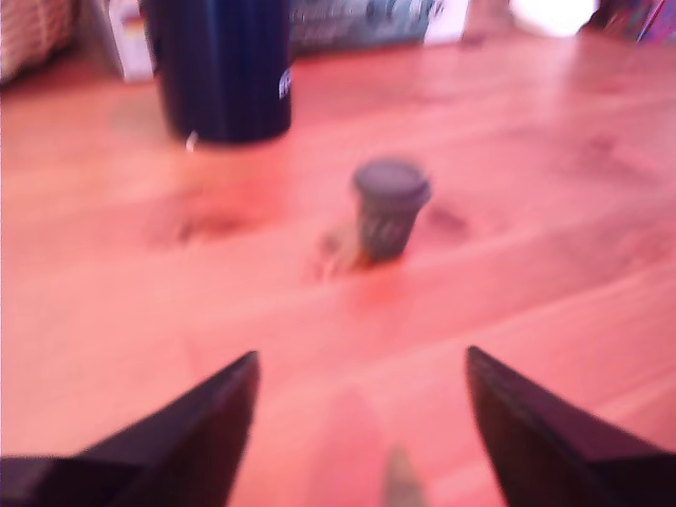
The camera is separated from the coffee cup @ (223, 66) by 0.259 m.
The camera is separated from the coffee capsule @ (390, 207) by 0.198 m.
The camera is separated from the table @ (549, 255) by 0.236 m.
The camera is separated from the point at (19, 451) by 0.152 m.
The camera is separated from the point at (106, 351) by 0.182 m.
